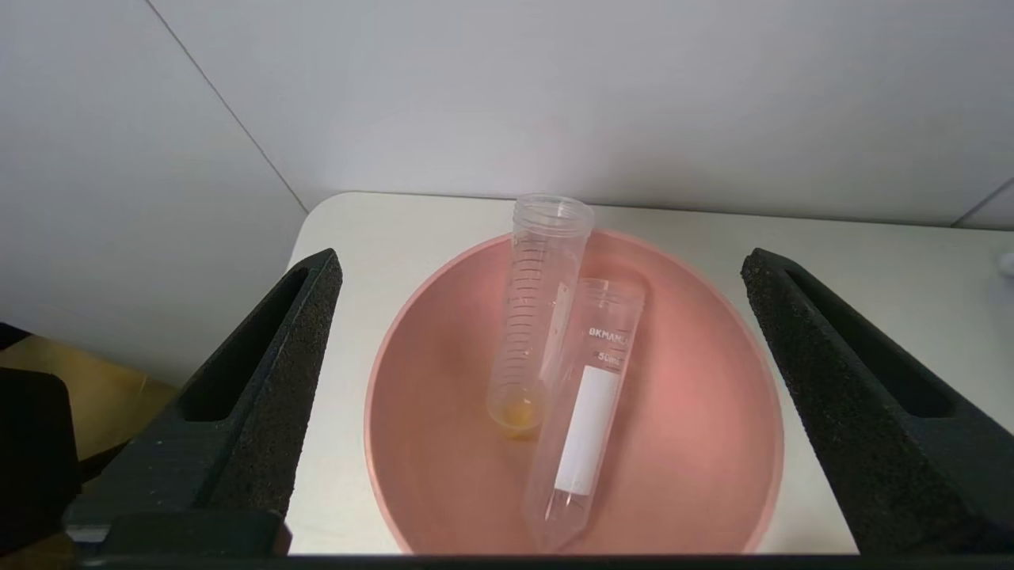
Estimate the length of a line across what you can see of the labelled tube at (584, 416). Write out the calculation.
Real size: about 2.5 cm
Endpoints: (552, 408), (611, 423)
Apparent size = sqrt((611 - 552)^2 + (423 - 408)^2) = 61 px
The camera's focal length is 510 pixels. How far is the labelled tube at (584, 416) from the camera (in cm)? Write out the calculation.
Depth = focal length * real size / apparent size = 510 * 2.5 / 61 = 20.9 cm
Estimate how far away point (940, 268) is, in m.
0.273
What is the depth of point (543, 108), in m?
0.248
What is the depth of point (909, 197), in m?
0.274
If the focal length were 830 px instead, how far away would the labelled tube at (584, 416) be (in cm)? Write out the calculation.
Depth = focal length * real size / apparent size = 830 * 2.5 / 61 = 34.0 cm
